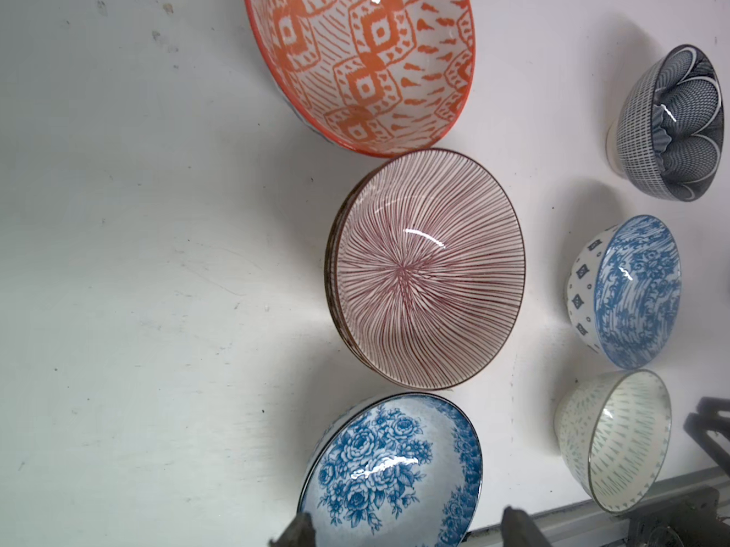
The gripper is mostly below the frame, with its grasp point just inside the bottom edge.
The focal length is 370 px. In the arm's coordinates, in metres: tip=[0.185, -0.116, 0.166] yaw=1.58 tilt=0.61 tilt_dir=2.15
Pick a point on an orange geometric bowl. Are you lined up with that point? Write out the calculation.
Orange geometric bowl: pixel (371, 59)
Spot straight below the gripper: (284, 371)
Error right in the image ≈ 0.058 m
Error up in the image ≈ 0.176 m
Image right, in the arm's axes = (cos(yaw), sin(yaw)) = (cos(1.58), sin(1.58)) = (-0.009, 1.000)
Image up, in the arm's axes = (-sin(yaw), cos(yaw)) = (-1.000, -0.009)
Move = error right × image right + error up × image up = 0.058 × (-0.009, 1.000) + 0.176 × (-1.000, -0.009) = (-0.177, 0.056) m
Goal = tip + move = (0.185, -0.116) + (-0.177, 0.056) = (0.008, -0.060) m
Length of the move = √((-0.177)² + 0.056²) = 0.186 m
Lined up (within 0.02 m)? 0.186 ≥ 0.02, so no
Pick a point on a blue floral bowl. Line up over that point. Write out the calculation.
Blue floral bowl: pixel (624, 280)
Spot straight below the gripper: (284, 371)
Error right in the image ≈ 0.307 m
Error up in the image ≈ 0.043 m
Image right, in the arm's axes = (cos(yaw), sin(yaw)) = (cos(1.58), sin(1.58)) = (-0.009, 1.000)
Image up, in the arm's axes = (-sin(yaw), cos(yaw)) = (-1.000, -0.009)
Move = error right × image right + error up × image up = 0.307 × (-0.009, 1.000) + 0.043 × (-1.000, -0.009) = (-0.046, 0.307) m
Goal = tip + move = (0.185, -0.116) + (-0.046, 0.307) = (0.139, 0.191) m
Length of the move = √((-0.046)² + 0.307²) = 0.310 m
Lined up already (within 0.02 m)? 0.310 ≥ 0.02, so no
